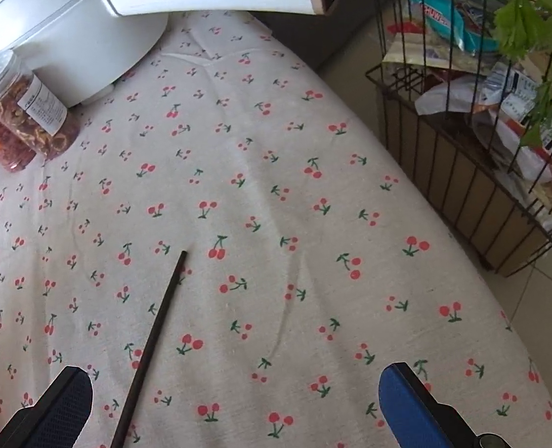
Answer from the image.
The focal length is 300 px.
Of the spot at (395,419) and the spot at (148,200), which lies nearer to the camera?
the spot at (395,419)

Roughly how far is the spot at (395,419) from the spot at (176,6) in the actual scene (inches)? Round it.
about 13 inches

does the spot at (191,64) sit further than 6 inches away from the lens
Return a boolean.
true

